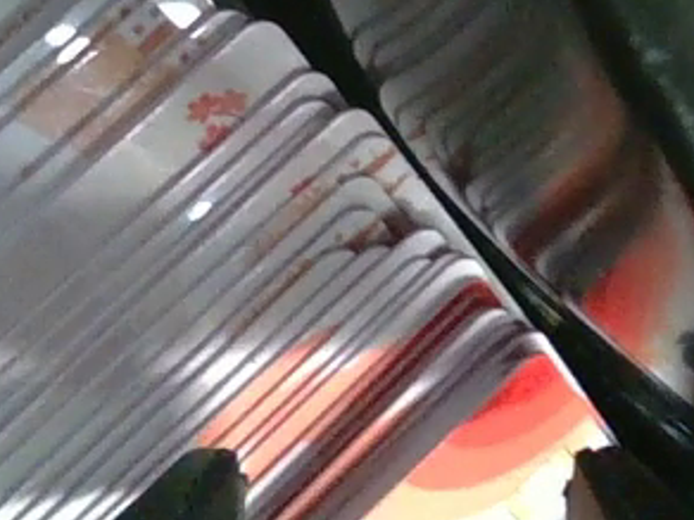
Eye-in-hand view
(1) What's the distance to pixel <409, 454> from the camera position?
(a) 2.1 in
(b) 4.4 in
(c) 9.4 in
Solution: (b) 4.4 in
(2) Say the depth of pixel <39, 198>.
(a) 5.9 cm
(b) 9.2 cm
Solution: (b) 9.2 cm
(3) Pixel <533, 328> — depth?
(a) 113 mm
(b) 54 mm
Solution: (a) 113 mm
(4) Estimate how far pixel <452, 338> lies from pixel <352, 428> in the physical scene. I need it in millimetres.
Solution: 16 mm
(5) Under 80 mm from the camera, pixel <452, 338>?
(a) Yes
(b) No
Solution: (b) No
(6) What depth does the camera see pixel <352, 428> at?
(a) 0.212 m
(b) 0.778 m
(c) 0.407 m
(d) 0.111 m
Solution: (d) 0.111 m
